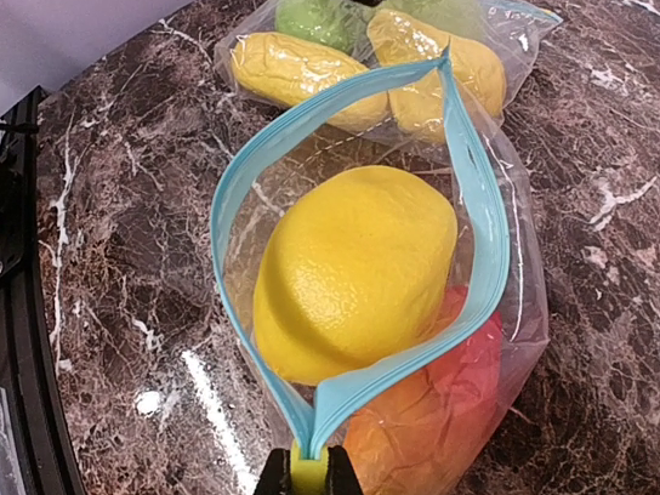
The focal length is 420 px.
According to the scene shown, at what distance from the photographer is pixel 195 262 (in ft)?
0.82

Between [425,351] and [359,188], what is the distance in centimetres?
5.2

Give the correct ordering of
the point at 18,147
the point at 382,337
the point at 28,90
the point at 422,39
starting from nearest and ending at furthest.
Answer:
the point at 382,337, the point at 422,39, the point at 18,147, the point at 28,90

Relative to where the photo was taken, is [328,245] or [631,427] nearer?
[328,245]

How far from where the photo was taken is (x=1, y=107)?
42.9cm

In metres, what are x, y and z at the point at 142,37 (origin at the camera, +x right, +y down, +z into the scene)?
(-0.220, -0.254, 0.418)

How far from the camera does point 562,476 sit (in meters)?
0.16

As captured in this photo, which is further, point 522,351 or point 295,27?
point 295,27

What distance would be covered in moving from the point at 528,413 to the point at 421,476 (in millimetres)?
71

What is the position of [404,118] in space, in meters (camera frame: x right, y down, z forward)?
(0.042, -0.072, 0.223)

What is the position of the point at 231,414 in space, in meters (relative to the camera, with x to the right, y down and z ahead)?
(-0.051, 0.088, 0.203)

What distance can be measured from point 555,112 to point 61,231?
38.9 centimetres

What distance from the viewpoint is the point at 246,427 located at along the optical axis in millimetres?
199

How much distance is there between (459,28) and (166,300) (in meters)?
0.25

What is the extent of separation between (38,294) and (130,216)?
0.10 m

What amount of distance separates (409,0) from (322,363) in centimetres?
22.3

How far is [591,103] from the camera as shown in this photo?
0.25 m

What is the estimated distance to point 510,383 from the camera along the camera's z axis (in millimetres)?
178

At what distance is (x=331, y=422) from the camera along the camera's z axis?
0.08 meters

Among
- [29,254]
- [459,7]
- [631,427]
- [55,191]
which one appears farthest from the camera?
[55,191]

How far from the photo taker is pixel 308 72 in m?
0.23

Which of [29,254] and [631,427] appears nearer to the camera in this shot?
[631,427]

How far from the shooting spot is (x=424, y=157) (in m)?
0.24
